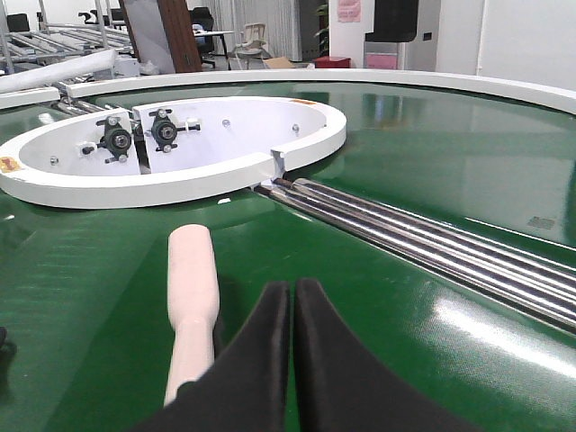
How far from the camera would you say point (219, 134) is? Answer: Approx. 44.9 inches.
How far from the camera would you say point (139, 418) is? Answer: Approx. 11.8 inches.
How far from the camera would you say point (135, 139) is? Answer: Approx. 41.9 inches.
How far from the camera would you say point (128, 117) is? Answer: Approx. 41.0 inches.
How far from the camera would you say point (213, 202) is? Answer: Approx. 24.3 inches.
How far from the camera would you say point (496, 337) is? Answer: Approx. 13.7 inches.
